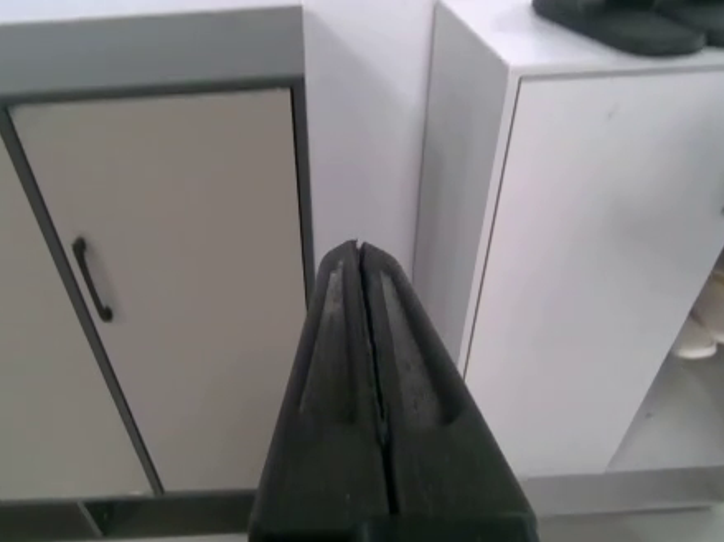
please estimate depth for point <624, 498>
94.1 cm.

please estimate depth for point <487, 89>
50.4 cm.

please estimate depth for point <564, 279>
59.0 cm.

please estimate depth for point <114, 355>
59.8 cm.

